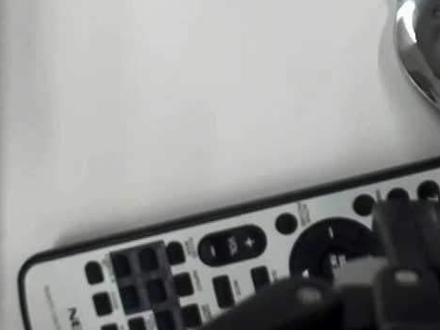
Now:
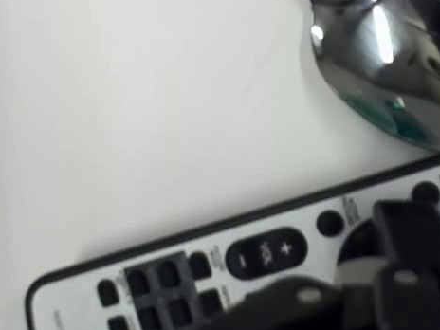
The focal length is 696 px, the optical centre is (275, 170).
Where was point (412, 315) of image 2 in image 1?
on the gripper
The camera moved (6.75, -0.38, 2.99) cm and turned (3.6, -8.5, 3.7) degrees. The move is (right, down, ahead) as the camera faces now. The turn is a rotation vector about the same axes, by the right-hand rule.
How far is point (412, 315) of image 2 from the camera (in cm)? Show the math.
Match in image 1: it moves with the camera, so can't triangulate
Depth by eye ~ 11.2 cm
